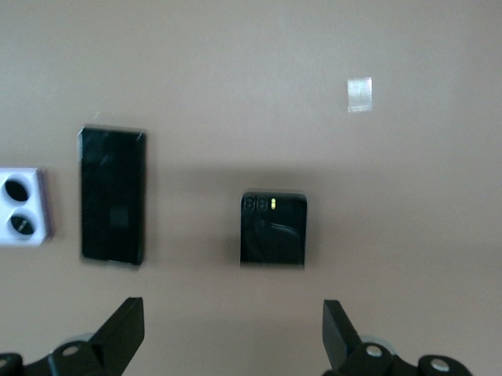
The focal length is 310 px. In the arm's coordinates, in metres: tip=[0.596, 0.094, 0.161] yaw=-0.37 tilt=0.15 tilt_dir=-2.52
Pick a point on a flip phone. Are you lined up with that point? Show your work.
Flip phone: at (273, 229)
Where the gripper would land: (255, 218)
Error right in the picture ~ 0.018 m
Error up in the picture ~ -0.011 m
Picture right, in the arm's axes = (cos(yaw), sin(yaw)) = (cos(-0.37), sin(-0.37)) = (0.932, -0.362)
Picture up, in the arm's axes = (-sin(yaw), cos(yaw)) = (0.362, 0.932)
Move = error right * picture right + error up * picture up = 0.018 * (0.932, -0.362) + (-0.011) * (0.362, 0.932) = (0.013, -0.017) m
Target = tip + move = (0.596, 0.094) + (0.013, -0.017) = (0.609, 0.077) m
Length of the move = sqrt(0.013**2 + (-0.017)**2) = 0.021 m
Lined up (within 0.02 m)? 0.021 >= 0.02, so no
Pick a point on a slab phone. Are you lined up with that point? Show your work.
Slab phone: at (112, 196)
Where the gripper would land: (255, 218)
Error right in the picture ~ -0.157 m
Error up in the picture ~ 0.024 m
Picture right, in the arm's axes = (cos(yaw), sin(yaw)) = (cos(-0.37), sin(-0.37)) = (0.932, -0.362)
Picture up, in the arm's axes = (-sin(yaw), cos(yaw)) = (0.362, 0.932)
Move = error right * picture right + error up * picture up = -0.157 * (0.932, -0.362) + 0.024 * (0.362, 0.932) = (-0.138, 0.079) m
Target = tip + move = (0.596, 0.094) + (-0.138, 0.079) = (0.458, 0.173) m
Length of the move = sqrt((-0.138)**2 + 0.079**2) = 0.159 m
Lined up (within 0.02 m)? 0.159 >= 0.02, so no
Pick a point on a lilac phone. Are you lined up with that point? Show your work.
Lilac phone: at (23, 218)
Where the gripper would land: (255, 218)
Error right in the picture ~ -0.264 m
Error up in the picture ~ 0.000 m
Picture right, in the arm's axes = (cos(yaw), sin(yaw)) = (cos(-0.37), sin(-0.37)) = (0.932, -0.362)
Picture up, in the arm's axes = (-sin(yaw), cos(yaw)) = (0.362, 0.932)
Move = error right * picture right + error up * picture up = -0.264 * (0.932, -0.362) + 0.000 * (0.362, 0.932) = (-0.246, 0.096) m
Target = tip + move = (0.596, 0.094) + (-0.246, 0.096) = (0.350, 0.190) m
Length of the move = sqrt((-0.246)**2 + 0.096**2) = 0.264 m
Lined up (within 0.02 m)? 0.264 >= 0.02, so no
